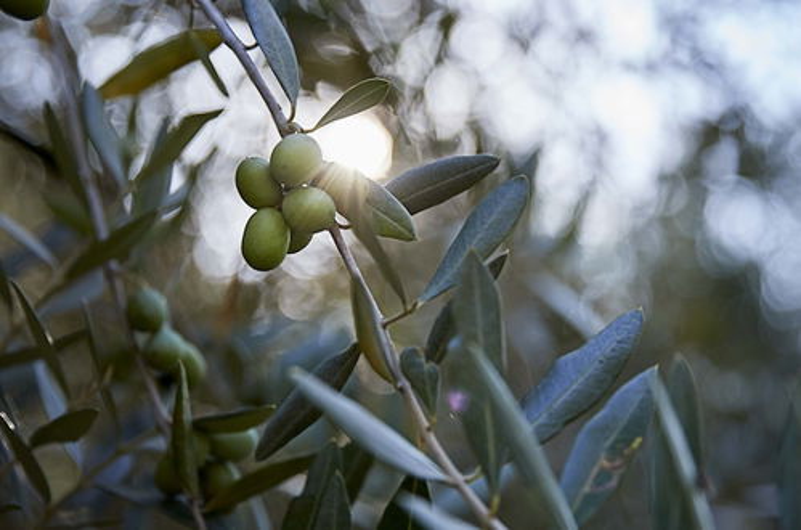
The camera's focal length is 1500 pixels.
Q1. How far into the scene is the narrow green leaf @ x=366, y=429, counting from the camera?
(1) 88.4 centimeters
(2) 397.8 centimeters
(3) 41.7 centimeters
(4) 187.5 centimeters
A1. 3

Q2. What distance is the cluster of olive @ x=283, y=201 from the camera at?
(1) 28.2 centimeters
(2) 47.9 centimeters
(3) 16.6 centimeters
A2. 2

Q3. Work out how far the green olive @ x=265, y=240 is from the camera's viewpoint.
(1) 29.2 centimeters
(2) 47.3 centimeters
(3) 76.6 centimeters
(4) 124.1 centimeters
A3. 2

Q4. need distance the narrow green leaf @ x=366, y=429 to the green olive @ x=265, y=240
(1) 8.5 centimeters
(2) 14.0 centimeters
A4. 1

